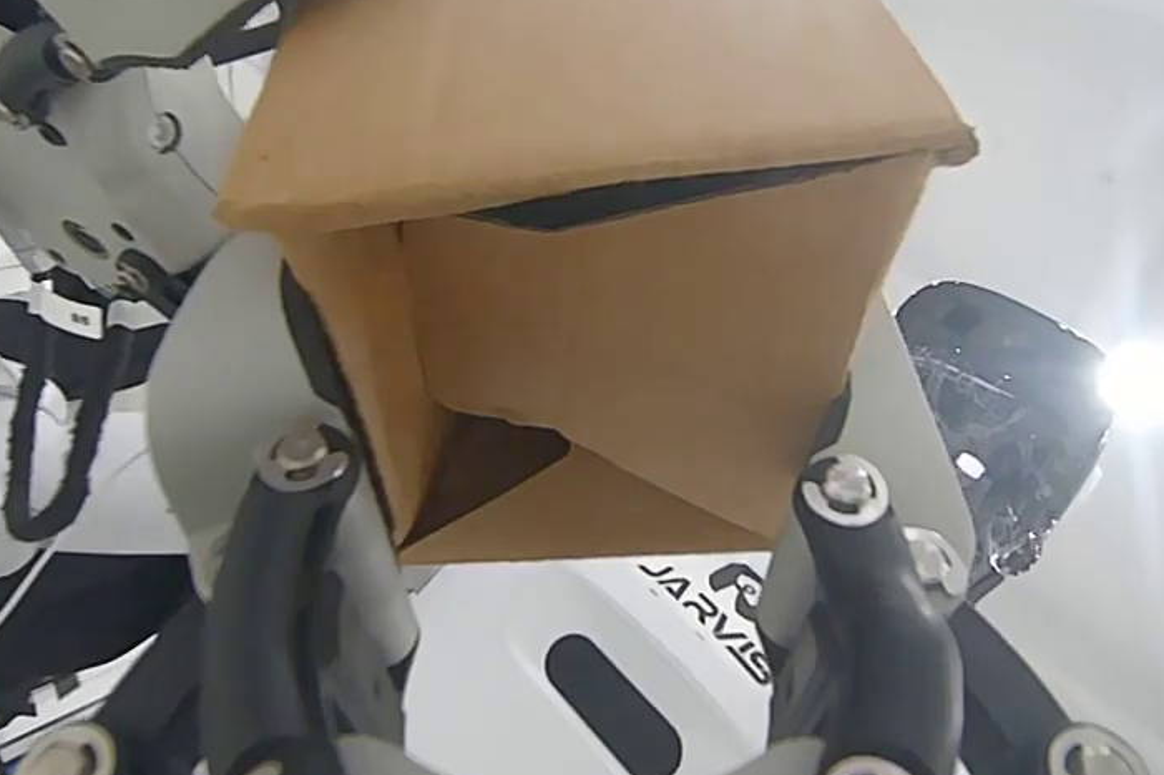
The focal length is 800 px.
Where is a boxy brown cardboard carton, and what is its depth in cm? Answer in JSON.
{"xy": [590, 175], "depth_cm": 8.0}
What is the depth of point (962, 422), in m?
0.490
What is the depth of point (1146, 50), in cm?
415.9
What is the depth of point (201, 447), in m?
0.090
